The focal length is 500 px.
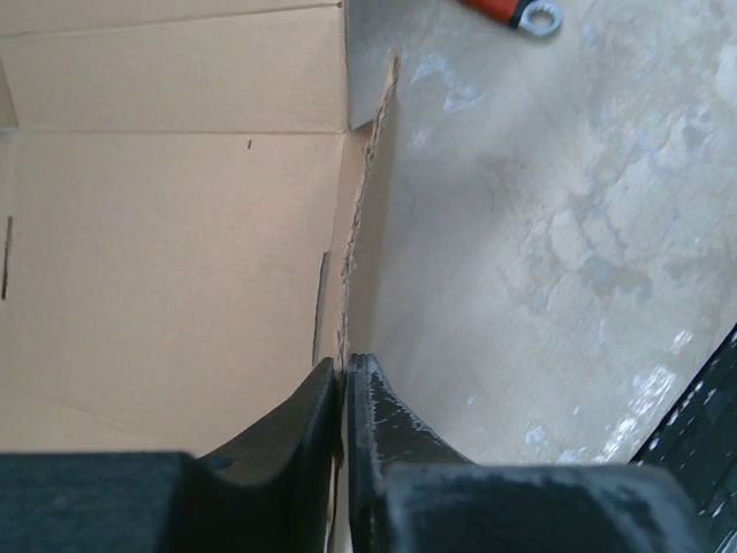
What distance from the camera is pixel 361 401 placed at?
10.4 centimetres

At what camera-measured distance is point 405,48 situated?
0.400m

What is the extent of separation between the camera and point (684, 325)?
0.319 m

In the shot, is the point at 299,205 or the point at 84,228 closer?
the point at 299,205

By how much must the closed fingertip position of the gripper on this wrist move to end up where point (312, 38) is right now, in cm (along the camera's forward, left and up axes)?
(10.5, 2.3, 14.7)

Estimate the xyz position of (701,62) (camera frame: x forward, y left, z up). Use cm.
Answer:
(36.7, -25.2, 16.1)

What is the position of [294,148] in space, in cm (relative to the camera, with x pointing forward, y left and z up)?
(29.1, 4.3, 7.5)

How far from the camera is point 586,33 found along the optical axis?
1.262 ft

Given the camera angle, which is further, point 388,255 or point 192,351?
point 388,255

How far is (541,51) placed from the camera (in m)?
0.385

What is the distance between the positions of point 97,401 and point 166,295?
9.0 centimetres

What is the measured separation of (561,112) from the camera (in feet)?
1.212

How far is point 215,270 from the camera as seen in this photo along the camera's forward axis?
30.6cm

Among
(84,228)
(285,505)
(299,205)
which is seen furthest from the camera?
(84,228)

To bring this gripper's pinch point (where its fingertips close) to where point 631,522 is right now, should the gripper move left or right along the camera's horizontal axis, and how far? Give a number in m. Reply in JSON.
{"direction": "right", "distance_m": 0.023}

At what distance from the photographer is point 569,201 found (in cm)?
35.1

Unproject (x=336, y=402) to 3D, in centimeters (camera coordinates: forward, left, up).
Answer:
(13.2, 0.8, -3.4)

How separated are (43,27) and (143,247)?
0.146m

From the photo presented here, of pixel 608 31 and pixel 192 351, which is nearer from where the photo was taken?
pixel 192 351

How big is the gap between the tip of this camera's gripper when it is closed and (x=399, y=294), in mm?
202

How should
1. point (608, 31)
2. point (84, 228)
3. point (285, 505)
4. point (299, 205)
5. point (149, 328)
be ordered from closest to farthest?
point (285, 505) → point (299, 205) → point (149, 328) → point (84, 228) → point (608, 31)

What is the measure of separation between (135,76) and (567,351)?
322 millimetres

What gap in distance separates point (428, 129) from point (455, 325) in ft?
0.497

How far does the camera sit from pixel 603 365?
1.046ft

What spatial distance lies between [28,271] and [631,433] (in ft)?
1.402

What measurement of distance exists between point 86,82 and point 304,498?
12.82 inches

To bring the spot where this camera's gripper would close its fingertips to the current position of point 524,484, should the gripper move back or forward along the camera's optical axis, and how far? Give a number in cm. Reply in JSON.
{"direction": "back", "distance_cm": 11.5}
